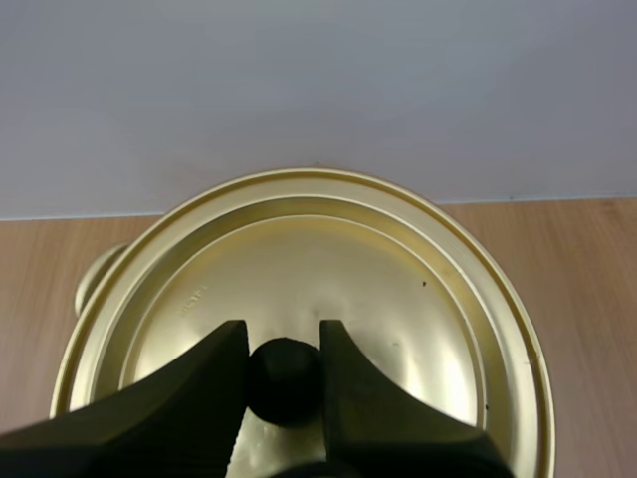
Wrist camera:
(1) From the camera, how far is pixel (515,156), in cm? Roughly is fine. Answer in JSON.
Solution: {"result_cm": 24}
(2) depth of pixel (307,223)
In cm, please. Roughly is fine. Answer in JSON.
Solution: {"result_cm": 16}
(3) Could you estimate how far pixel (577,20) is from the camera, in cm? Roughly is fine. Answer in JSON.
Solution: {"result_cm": 16}
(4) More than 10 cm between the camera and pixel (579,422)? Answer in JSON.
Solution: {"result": true}
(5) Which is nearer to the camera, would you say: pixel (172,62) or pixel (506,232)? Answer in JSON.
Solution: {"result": "pixel (172,62)"}
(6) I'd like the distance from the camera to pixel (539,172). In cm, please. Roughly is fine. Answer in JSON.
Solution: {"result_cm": 26}
